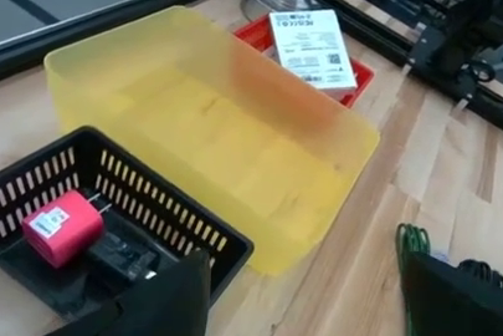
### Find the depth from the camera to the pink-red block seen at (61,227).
Roughly 10.3in.

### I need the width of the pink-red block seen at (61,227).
That'd be about 1.9in.

